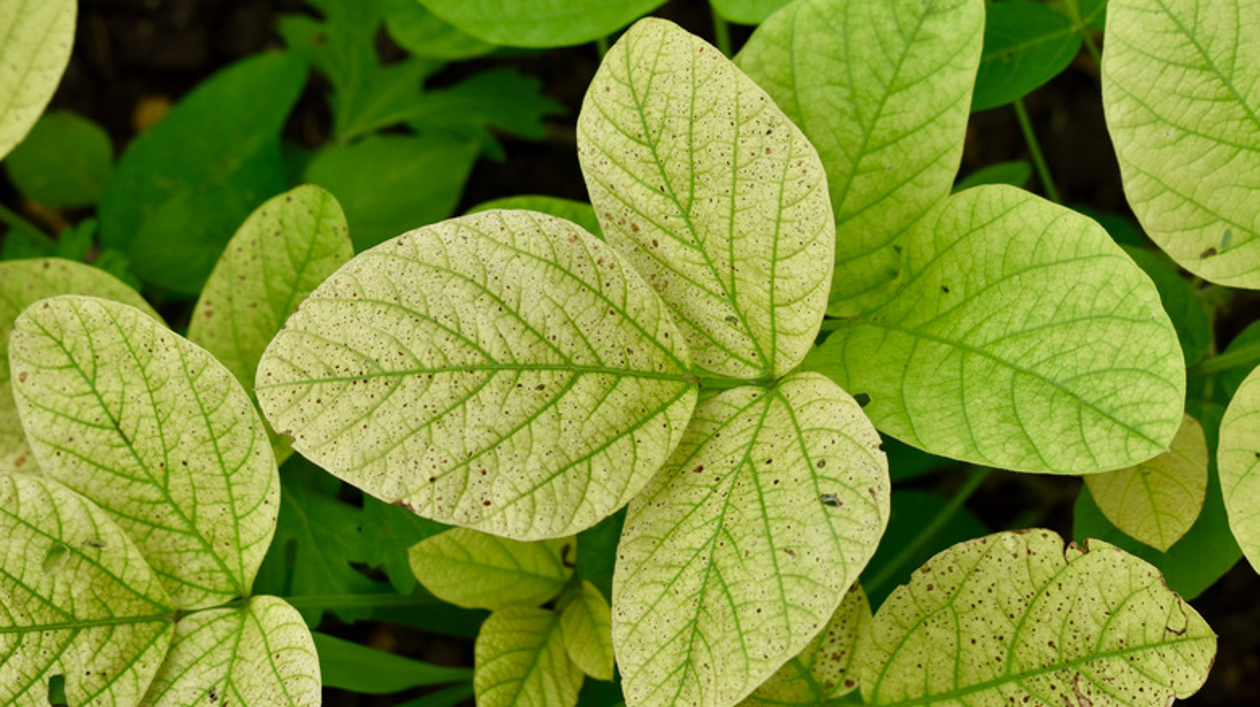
the small green leaflet at (487,376) - width	6.8 cm.
depth to the small green leaflet at (487,376)	30.0 cm.
